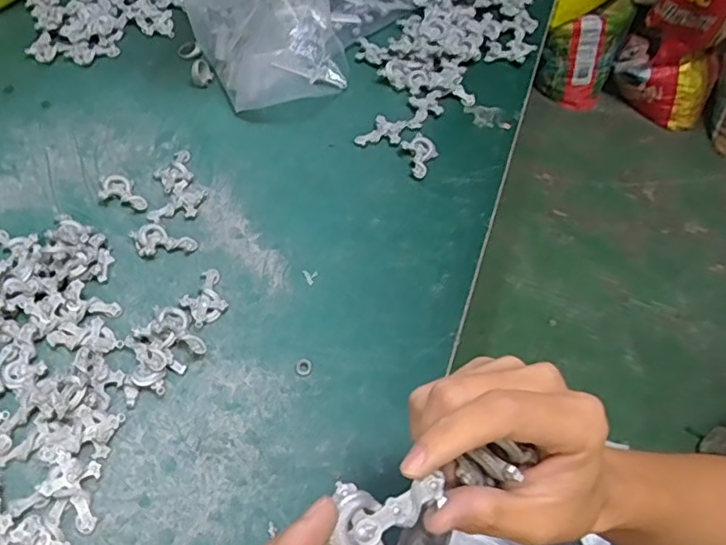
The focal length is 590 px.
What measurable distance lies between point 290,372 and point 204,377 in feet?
0.192

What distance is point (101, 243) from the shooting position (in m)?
0.438

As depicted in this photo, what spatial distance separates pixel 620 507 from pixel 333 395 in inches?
7.11

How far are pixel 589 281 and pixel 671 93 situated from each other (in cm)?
76.1

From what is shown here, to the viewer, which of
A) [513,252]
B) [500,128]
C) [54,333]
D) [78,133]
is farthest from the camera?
[513,252]

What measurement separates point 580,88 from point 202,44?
4.968ft

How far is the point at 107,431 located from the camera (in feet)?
1.143

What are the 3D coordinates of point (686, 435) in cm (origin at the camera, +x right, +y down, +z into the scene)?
(64.2, 32.8, 124.1)

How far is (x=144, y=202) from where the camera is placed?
46.6 centimetres

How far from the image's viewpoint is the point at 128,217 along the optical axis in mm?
459

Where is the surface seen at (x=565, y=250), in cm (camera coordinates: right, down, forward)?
(48.9, -5.3, 149.8)

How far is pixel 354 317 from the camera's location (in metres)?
0.428

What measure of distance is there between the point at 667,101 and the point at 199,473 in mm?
1888

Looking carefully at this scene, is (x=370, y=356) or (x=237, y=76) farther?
(x=237, y=76)

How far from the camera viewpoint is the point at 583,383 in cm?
127.7

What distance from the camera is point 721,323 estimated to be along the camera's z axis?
4.715 feet

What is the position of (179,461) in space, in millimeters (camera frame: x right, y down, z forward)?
(-115, 118, 354)

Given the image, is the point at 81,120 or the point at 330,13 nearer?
the point at 81,120

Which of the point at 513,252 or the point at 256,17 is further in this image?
the point at 513,252

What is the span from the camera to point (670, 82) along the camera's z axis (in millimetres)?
1813

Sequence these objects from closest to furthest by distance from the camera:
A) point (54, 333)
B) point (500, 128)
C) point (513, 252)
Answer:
point (54, 333), point (500, 128), point (513, 252)

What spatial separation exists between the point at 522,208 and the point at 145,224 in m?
1.249

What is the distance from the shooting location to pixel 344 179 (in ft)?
1.687
